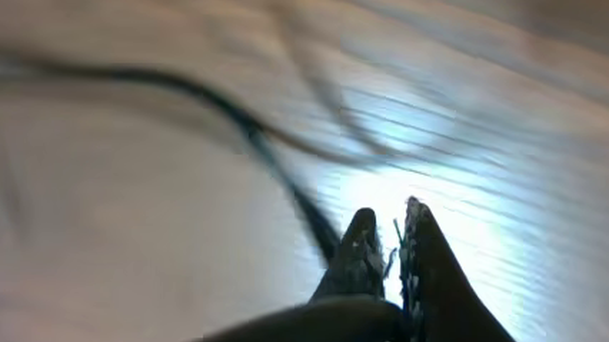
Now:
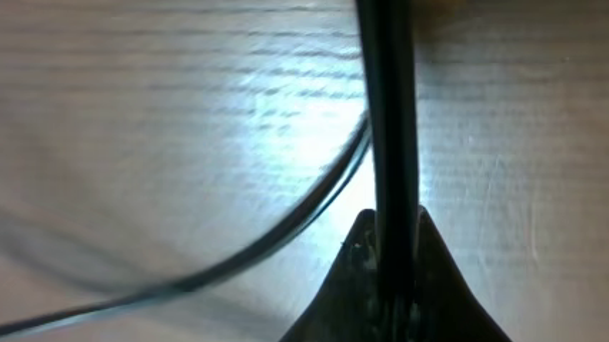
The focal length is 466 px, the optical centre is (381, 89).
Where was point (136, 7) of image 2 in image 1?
[483, 126]
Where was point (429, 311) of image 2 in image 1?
on the gripper
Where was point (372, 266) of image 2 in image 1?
on the gripper
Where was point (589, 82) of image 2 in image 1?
out of view
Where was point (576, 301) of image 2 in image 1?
out of view
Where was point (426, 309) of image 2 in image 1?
on the gripper
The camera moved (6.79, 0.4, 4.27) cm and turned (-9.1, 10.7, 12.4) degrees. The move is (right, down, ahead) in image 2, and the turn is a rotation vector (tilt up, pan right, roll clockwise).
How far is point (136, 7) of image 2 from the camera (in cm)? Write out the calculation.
Same point in image 1: (483, 126)
Lens distortion: small
Without the rotation = (483, 126) rotated by (9.1, -10.7, -12.4) degrees = (393, 39)
Parallax in x = 393 - 136 = 257 px
Pixels from centre = 393 - 381 = 12 px
Depth = (focal length * move right - pixels from centre * move ahead) / parallax = (466 * 6.79 - 12 * 4.27) / 257 = (3164.14 - 51.24) / 257 = 3112.9 / 257 = 12.1 cm
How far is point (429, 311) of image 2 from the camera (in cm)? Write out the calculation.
Same point in image 1: it moves with the camera, so can't triangulate
Depth: about 6.0 cm
